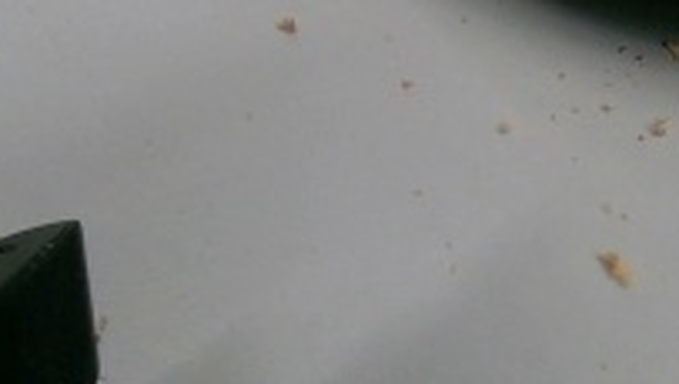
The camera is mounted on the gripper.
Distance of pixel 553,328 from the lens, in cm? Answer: 13.6 cm
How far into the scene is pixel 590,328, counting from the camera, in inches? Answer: 5.4 in
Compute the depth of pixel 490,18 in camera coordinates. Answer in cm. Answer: 18.3 cm
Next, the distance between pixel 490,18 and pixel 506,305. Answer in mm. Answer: 80 mm
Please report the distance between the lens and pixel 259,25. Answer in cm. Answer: 17.4 cm
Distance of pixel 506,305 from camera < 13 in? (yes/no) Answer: yes
